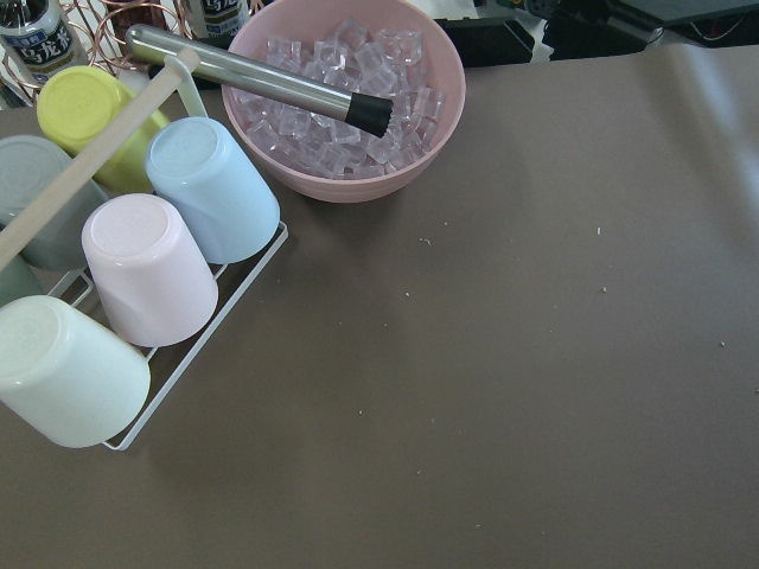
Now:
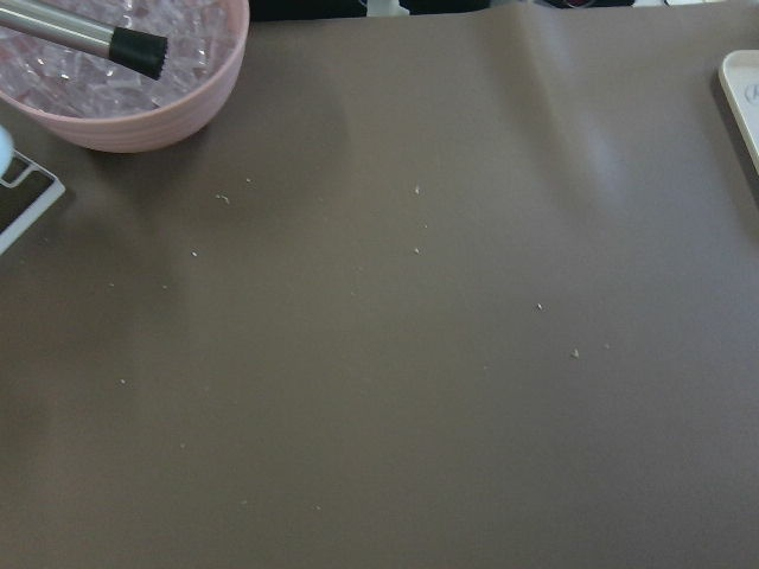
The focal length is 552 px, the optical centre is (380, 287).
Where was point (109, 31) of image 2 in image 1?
[347, 97]
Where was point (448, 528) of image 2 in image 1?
[661, 548]
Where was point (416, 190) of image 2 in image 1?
[598, 230]
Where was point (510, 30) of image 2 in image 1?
[668, 70]
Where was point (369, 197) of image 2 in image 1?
[556, 236]
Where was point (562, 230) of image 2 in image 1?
[737, 265]
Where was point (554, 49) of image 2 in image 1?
[711, 87]
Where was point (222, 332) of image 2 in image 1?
[439, 366]
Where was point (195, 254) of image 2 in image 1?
[407, 294]
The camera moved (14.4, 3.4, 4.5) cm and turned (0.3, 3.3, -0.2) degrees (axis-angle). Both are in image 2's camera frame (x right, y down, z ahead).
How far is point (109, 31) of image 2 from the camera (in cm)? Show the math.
Same point in image 1: (347, 97)
Lens distortion: small
Corrected for the turn = (347, 97) rotated by (-0.3, -3.3, 0.2) degrees = (316, 99)
Shift in x = 316 - 109 = 207 px
Pixels from centre = 316 - 380 = -64 px
Depth = (focal length * move right - pixels from centre * move ahead) / shift = (552 * 14.4 - (-64) * 4.5) / 207 = (7948.8 - (-288)) / 207 = 8236.8 / 207 = 39.8 cm
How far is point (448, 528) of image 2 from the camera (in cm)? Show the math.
Same point in image 1: (661, 548)
Lens distortion: small
Corrected for the turn = (661, 548) rotated by (-0.3, -3.3, 0.2) degrees = (622, 545)
Shift in x = 622 - 448 = 174 px
Pixels from centre = 622 - 380 = 242 px
Depth = (focal length * move right - pixels from centre * move ahead) / shift = (552 * 14.4 - 242 * 4.5) / 174 = (7948.8 - 1089) / 174 = 6859.8 / 174 = 39.4 cm
